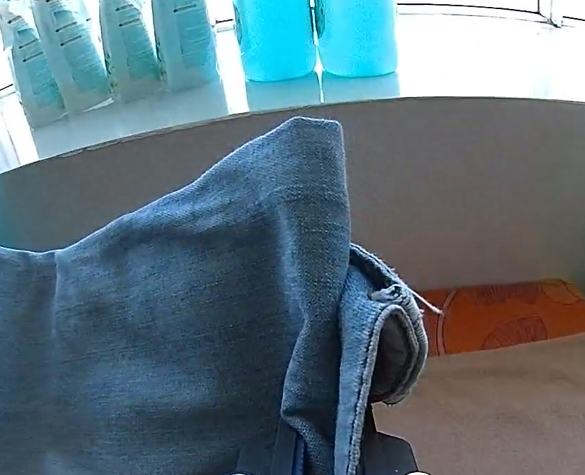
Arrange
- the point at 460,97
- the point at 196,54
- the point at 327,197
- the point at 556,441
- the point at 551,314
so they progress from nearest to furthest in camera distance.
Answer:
1. the point at 327,197
2. the point at 556,441
3. the point at 460,97
4. the point at 551,314
5. the point at 196,54

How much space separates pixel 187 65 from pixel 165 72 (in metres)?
0.02

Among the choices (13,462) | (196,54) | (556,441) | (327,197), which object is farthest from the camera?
(196,54)

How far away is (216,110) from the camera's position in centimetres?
32.3

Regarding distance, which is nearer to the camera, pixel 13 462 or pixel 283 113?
pixel 13 462

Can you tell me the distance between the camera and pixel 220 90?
0.38 m

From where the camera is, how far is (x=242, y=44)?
376mm

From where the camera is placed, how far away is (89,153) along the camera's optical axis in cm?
31.4

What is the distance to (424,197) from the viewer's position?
336 millimetres

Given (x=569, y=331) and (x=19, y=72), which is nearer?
(x=569, y=331)

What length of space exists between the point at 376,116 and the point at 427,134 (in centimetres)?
4.2

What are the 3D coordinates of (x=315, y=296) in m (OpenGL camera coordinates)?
(0.006, -0.016, -0.115)

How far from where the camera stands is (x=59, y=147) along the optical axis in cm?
33.2

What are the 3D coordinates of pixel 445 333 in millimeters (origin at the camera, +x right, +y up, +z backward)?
(130, -80, -343)

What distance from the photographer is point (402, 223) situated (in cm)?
34.9

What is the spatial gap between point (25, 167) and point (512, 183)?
0.41 m

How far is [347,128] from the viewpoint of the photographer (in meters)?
0.31

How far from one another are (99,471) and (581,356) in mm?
357

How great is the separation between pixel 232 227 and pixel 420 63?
1.097 feet

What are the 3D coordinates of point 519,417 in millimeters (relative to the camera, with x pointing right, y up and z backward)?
(164, -127, -260)

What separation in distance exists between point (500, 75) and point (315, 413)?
35.6 cm

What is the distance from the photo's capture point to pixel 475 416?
0.27m
